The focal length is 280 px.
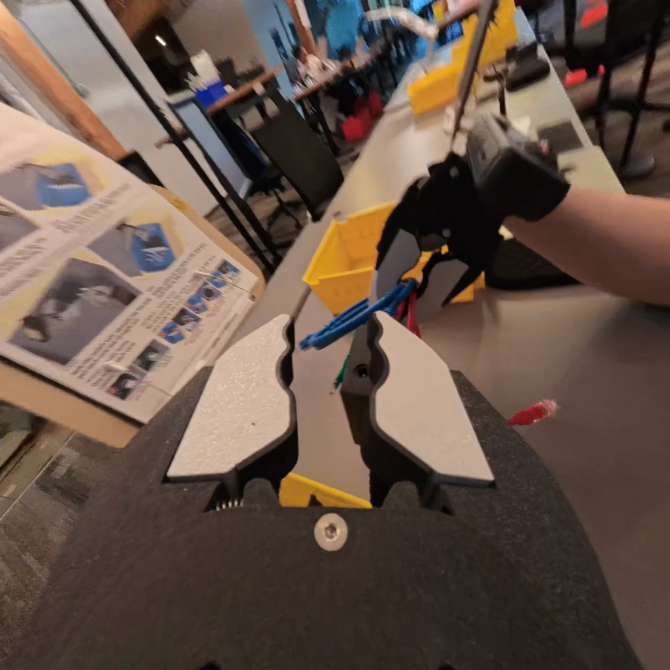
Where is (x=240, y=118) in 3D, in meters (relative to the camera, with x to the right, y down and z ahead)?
(-0.997, -2.288, 2.970)

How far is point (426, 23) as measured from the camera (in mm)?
1712

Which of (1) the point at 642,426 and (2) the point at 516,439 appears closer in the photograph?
(2) the point at 516,439

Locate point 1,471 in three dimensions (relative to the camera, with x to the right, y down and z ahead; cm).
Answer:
(-265.1, 108.2, 223.3)

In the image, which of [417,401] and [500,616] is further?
[417,401]

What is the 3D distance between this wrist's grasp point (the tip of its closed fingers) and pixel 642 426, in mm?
337

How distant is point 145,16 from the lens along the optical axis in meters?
4.787

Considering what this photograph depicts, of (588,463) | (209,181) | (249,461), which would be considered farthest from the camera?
(209,181)

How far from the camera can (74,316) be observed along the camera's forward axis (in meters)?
0.326

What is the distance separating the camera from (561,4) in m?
3.747

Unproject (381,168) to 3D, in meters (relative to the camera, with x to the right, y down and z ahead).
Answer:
(0.187, -0.669, 1.131)

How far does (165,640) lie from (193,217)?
20.60 inches

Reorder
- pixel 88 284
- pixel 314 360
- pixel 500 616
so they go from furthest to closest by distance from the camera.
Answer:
pixel 314 360
pixel 88 284
pixel 500 616

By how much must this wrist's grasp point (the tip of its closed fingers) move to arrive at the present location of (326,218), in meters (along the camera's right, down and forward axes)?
(-0.026, -0.381, 0.800)

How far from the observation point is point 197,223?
18.06 inches

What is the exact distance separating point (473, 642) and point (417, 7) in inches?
284.88

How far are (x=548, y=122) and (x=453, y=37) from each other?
4.406 m

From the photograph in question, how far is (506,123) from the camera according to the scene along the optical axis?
6.58 inches

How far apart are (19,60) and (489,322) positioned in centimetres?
336.2

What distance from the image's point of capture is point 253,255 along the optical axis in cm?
299.3

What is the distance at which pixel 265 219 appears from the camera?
3.599 meters

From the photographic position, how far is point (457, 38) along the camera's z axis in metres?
3.636

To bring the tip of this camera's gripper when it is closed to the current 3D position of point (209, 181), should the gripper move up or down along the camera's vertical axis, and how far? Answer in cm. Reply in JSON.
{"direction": "up", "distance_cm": 98.2}

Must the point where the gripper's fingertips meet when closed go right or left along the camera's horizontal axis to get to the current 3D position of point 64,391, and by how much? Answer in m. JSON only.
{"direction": "left", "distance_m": 0.293}

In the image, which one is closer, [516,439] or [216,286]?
[516,439]

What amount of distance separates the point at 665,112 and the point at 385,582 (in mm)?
2770

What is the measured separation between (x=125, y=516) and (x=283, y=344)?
0.204ft
